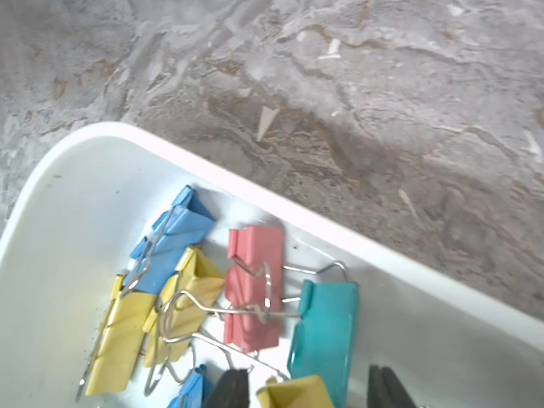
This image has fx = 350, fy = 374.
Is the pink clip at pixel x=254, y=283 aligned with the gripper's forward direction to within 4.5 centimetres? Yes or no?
yes

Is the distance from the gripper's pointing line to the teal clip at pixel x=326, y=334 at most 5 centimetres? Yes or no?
yes

